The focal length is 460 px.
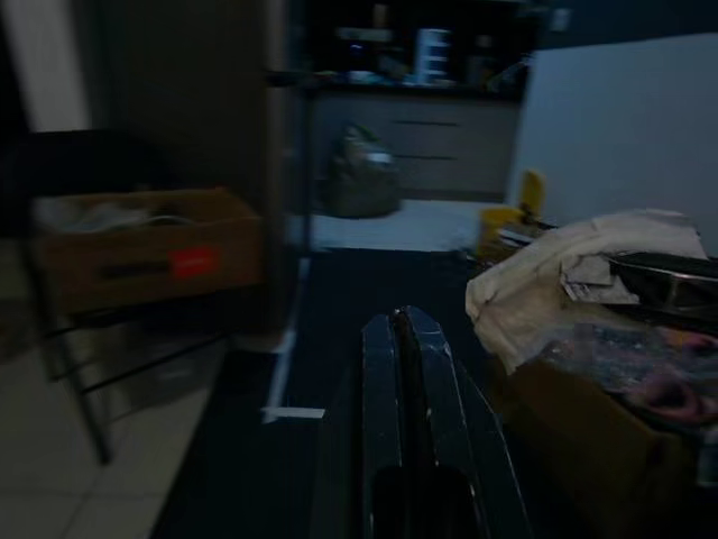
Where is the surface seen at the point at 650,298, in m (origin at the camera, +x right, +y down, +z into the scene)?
(0.103, 0.011, 0.164)

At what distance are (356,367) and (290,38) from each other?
52.66 inches

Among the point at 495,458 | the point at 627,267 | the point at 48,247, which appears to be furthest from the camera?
the point at 48,247

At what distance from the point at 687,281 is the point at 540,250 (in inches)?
2.01

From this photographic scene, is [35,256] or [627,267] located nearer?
[627,267]

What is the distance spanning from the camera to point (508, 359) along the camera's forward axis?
0.654 feet

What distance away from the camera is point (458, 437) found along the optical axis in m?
0.069

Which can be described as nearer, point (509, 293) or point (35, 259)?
point (509, 293)

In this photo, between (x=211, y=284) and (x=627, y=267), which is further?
(x=211, y=284)

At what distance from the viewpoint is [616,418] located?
89.2 centimetres

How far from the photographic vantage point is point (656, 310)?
0.163 metres

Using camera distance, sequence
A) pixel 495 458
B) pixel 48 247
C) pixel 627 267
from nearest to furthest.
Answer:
pixel 495 458 < pixel 627 267 < pixel 48 247

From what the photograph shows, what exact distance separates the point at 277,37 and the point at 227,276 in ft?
2.072

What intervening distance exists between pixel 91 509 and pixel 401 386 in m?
1.137

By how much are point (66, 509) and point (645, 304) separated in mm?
1157

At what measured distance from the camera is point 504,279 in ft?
0.641

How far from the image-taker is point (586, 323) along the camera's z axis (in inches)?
7.03

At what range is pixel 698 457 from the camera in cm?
85.8

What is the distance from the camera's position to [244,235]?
1.031 m

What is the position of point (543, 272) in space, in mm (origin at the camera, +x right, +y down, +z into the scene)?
(72, 2, 183)

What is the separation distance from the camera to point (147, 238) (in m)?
0.934

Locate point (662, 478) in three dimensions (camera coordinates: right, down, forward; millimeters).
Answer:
(576, 406, 880)

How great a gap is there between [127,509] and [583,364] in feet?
3.481
